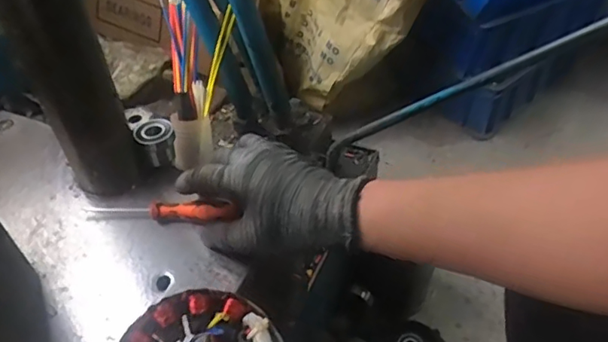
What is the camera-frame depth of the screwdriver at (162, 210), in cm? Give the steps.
Edges: (84, 210), (241, 211)
Physical span across the view ≈ 14.6 cm
Span in pixels = √((241 − 84)² + (211 − 210)²) = 157 px
Focal length ≈ 540 px
Depth = focal length × physical span ÷ span in pixels = 540 × 14.6 ÷ 157 = 50.2 cm
